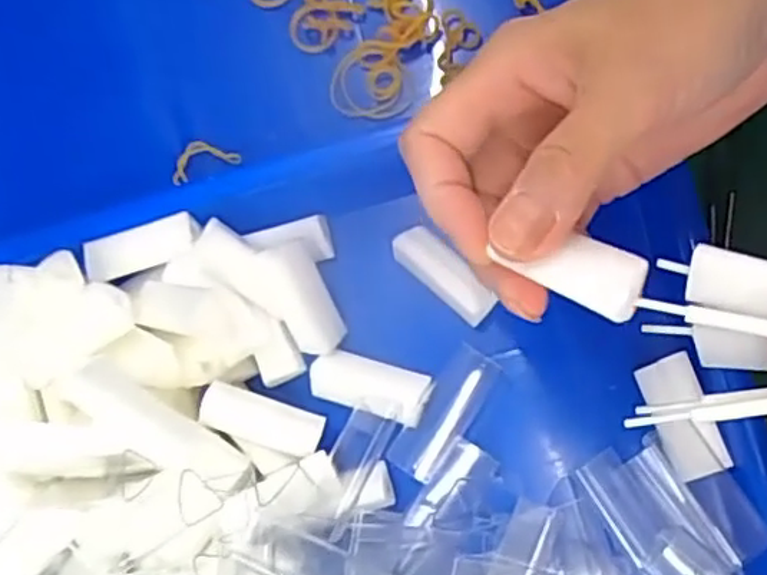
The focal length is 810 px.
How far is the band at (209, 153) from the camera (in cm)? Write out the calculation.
Opposite edges: (172, 177), (240, 154)
Actual span ≈ 3.1 cm
Span in pixels = √((240 - 172)² + (177 - 154)²) = 72 px
Distance = focal length · actual span / span in pixels = 810 · 3.1 / 72 = 34.9 cm
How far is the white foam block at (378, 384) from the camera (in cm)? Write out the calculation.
Opposite edges: (309, 366), (425, 404)
Actual span ≈ 4.8 cm
Span in pixels = √((425 - 309)² + (404 - 366)²) = 122 px
Distance = focal length · actual span / span in pixels = 810 · 4.8 / 122 = 31.9 cm
